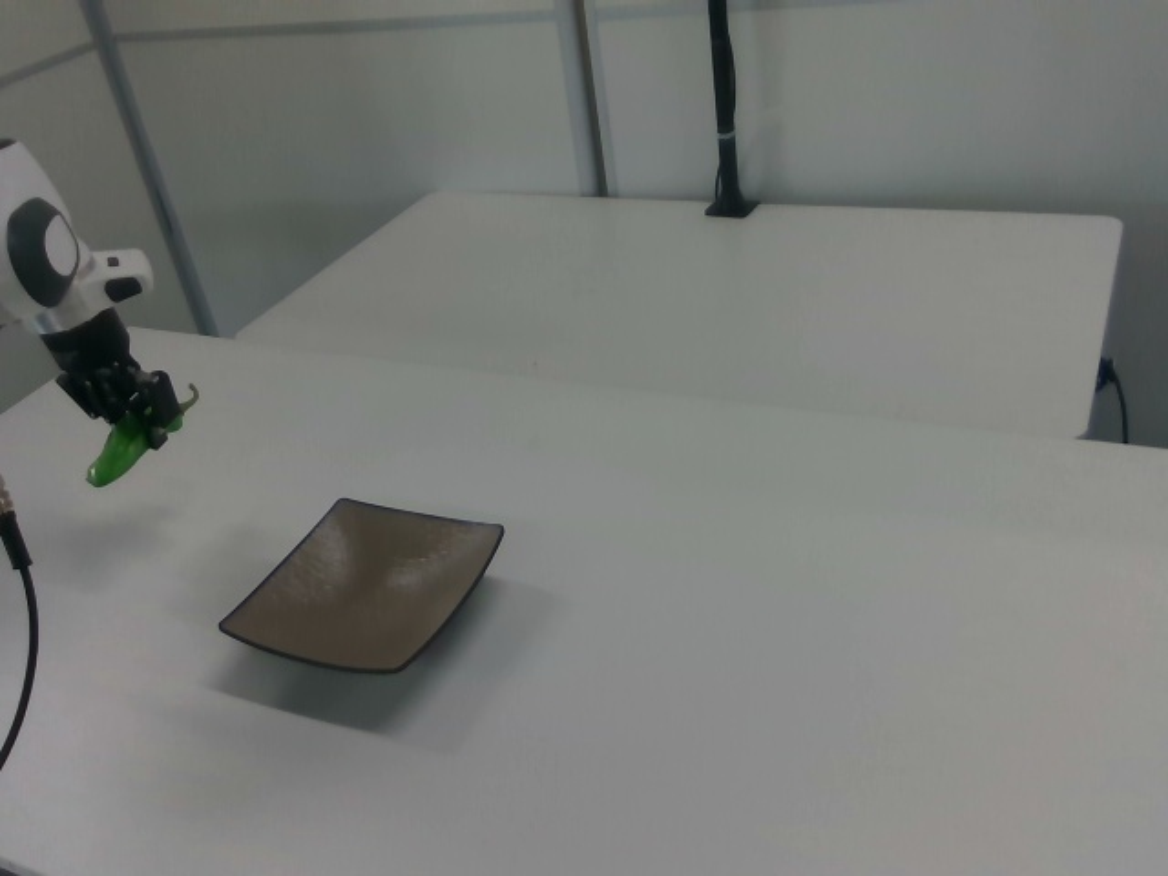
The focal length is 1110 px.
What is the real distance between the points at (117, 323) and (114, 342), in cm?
2.1
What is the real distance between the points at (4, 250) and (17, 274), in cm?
2.2
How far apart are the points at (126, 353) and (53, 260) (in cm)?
18.2
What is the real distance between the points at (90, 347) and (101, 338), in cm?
1.4
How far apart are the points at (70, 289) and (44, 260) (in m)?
0.107
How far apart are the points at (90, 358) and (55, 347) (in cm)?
3.3
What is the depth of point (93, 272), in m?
1.082
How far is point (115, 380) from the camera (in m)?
1.151
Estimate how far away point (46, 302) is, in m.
0.979
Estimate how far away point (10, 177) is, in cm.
98.6
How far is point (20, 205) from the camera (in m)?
0.977
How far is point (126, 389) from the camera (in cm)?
115.7
